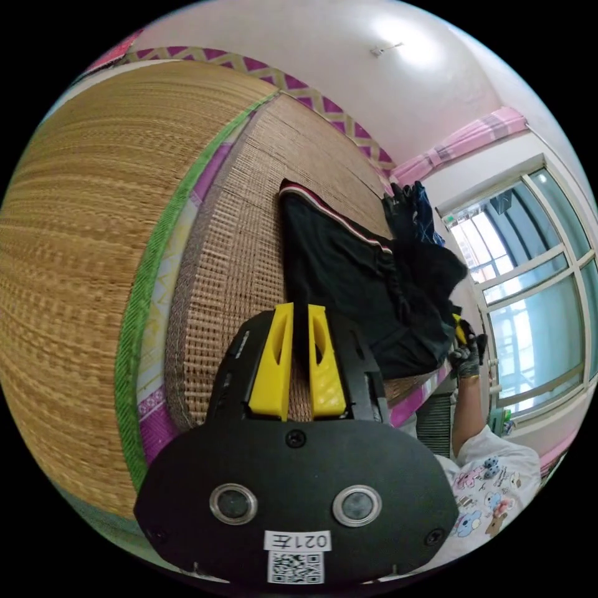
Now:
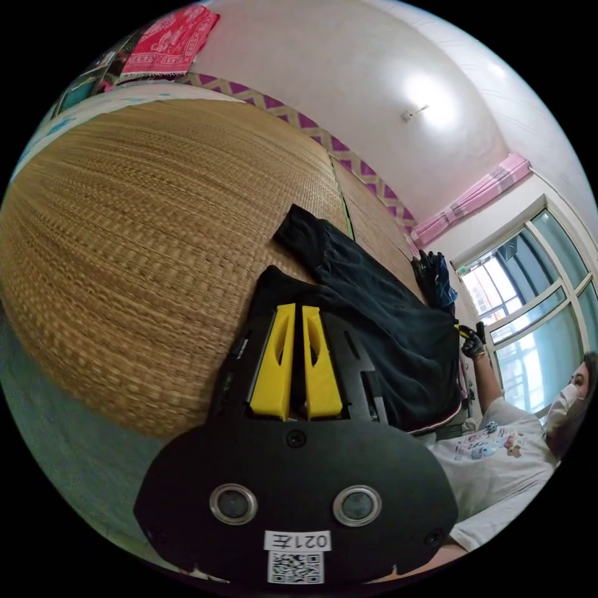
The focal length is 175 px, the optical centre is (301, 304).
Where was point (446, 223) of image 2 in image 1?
[430, 166]
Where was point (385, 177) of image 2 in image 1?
[354, 115]
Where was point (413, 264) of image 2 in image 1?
[384, 201]
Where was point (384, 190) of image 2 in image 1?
[354, 129]
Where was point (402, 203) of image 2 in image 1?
[377, 143]
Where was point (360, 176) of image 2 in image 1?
[323, 114]
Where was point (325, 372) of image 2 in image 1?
moved
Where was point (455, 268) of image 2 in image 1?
[440, 215]
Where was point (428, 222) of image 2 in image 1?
[408, 164]
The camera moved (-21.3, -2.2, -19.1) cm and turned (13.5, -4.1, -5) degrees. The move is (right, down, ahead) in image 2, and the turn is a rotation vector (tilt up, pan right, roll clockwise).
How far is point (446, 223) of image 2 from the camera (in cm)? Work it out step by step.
In image 1: (430, 166)
Lens distortion: too large to triangulate
Depth by eye ≈ 149.5 cm
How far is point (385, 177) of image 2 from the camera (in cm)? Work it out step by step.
In image 1: (354, 115)
Lens distortion: too large to triangulate
Depth by eye ≈ 150.8 cm
